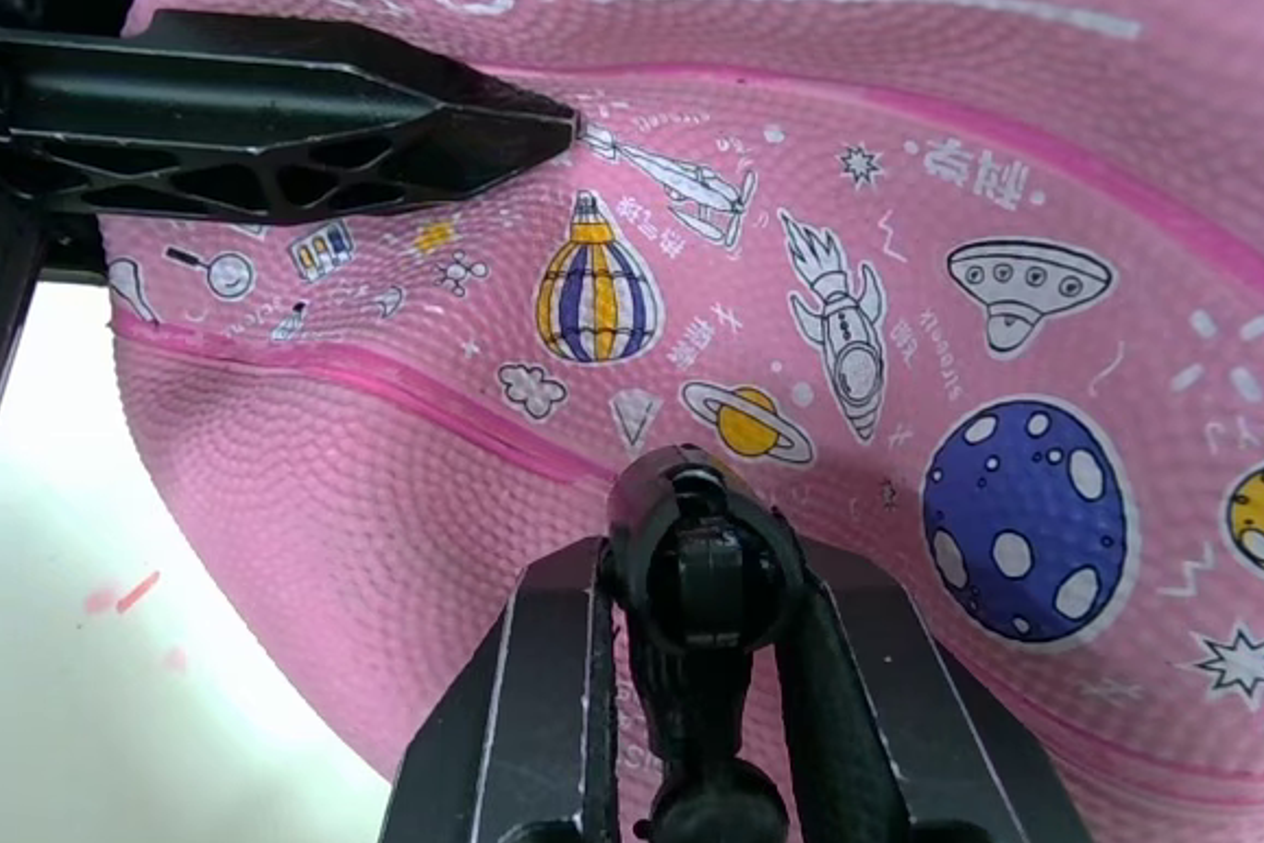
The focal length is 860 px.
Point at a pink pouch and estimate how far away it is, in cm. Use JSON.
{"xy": [944, 258], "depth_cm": 9.3}
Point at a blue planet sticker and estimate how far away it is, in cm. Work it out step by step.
Position in the image: (1027, 531)
Edges: (1027, 400), (1027, 643)
Size in the image = 643 - 400 = 243 px
Real size ≈ 2.6 cm
Distance = focal length * real size / size in the image = 860 * 2.6 / 243 = 9.2 cm
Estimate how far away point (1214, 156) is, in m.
0.070
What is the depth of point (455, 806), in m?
0.061
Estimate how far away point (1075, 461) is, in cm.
8.6
